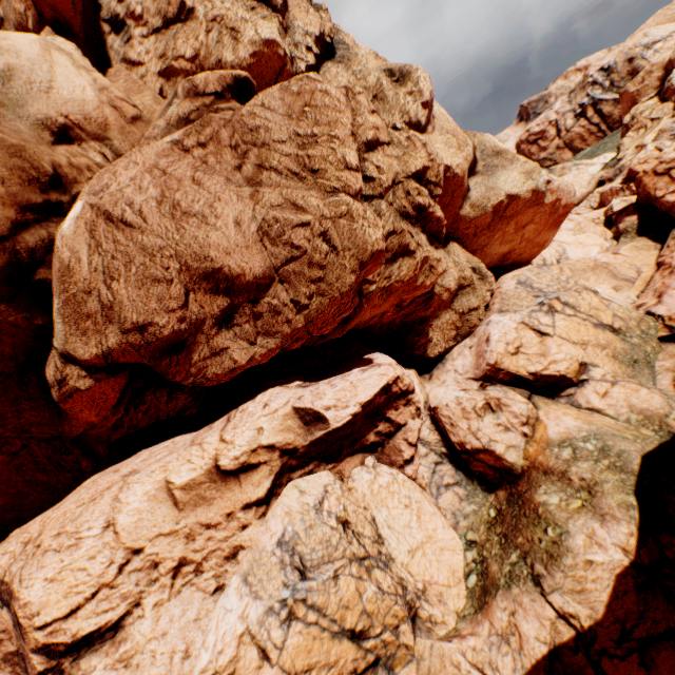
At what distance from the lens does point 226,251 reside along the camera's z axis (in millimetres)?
9539

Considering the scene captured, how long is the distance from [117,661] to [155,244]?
32.9 feet

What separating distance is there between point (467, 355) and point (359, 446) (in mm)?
7073

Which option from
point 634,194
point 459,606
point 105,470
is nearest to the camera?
point 459,606

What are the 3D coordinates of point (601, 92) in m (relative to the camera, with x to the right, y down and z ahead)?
(55.48, -51.50, 70.88)

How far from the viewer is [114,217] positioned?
9.26 m

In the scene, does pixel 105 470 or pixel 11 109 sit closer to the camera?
pixel 11 109

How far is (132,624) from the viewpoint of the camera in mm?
8164

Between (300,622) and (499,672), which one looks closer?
(300,622)

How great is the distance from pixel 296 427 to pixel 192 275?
571 centimetres

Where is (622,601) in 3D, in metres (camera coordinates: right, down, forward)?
(7.49, 6.94, 8.86)

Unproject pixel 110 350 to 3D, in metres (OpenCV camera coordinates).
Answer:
(-6.53, 0.38, 9.70)

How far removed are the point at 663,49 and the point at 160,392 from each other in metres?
105

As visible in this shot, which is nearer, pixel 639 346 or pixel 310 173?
pixel 310 173

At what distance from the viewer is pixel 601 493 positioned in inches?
401

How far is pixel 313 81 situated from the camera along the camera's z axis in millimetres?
10688

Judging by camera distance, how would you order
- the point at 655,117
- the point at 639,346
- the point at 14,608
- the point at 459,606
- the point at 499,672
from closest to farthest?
the point at 14,608 → the point at 499,672 → the point at 459,606 → the point at 639,346 → the point at 655,117

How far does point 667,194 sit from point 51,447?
3233 centimetres

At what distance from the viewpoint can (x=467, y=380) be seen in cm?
1516

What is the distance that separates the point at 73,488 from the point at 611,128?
10205 centimetres

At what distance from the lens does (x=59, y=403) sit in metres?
10.6

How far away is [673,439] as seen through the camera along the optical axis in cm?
1110

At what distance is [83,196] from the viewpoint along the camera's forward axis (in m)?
9.48
